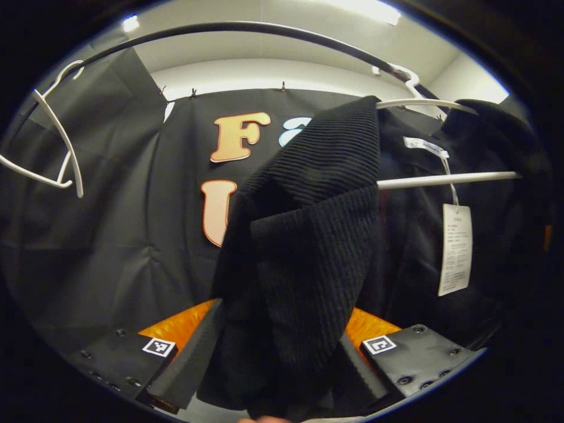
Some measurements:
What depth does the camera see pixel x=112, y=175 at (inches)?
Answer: Looks like 20.6 inches.
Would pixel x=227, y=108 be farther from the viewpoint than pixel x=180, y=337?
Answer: yes
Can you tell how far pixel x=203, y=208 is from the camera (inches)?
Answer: That's 30.6 inches.
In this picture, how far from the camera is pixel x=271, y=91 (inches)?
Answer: That's 35.7 inches.
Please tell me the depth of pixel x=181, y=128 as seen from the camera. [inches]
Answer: 33.2 inches.
